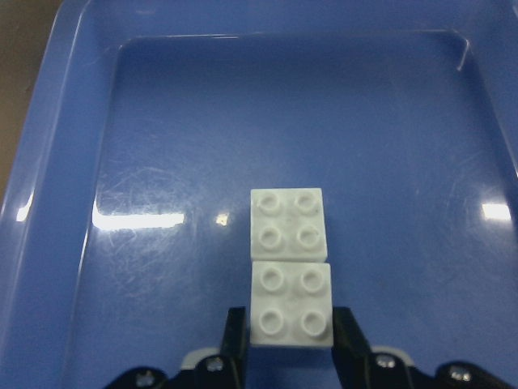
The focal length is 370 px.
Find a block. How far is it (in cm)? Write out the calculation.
Position in the image: (290, 300)
Opposite edges: (291, 345), (292, 263)
Size in the image = sqrt((292 - 291)^2 + (345 - 263)^2) = 82 px
True size: about 3.1 cm
Depth = focal length * true size / size in the image = 370 * 3.1 / 82 = 14.0 cm
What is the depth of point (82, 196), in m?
0.185
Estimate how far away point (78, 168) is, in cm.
18.7
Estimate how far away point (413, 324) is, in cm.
16.3
